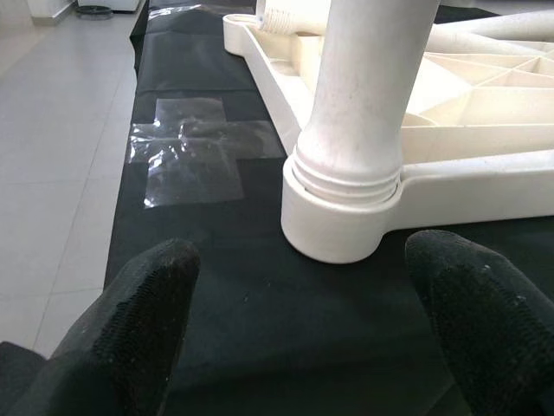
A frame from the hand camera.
Q: Which is the more distant of the corner socket near column 339, row 227 and point column 486, row 211?
A: point column 486, row 211
Q: Between point column 501, row 386 and point column 460, row 195, which is further from where the shot was taken?
A: point column 460, row 195
Q: i need the depth for point column 222, row 102
(Unit: mm)
A: 338
Q: is point column 284, row 347 closer than 66 millimeters to the camera
(Y/N)
A: N
Q: Quick one: depth of point column 202, row 365 in mm?
A: 153
Q: I need the actual distance from the corner socket near column 339, row 227 to point column 460, row 195, not the on-screen one. (Unit: mm)
A: 81
Q: depth from camera for point column 269, row 312
(Unit: mm)
A: 170
Q: How far is point column 222, row 102 to point column 486, row 211 in mm?
A: 244
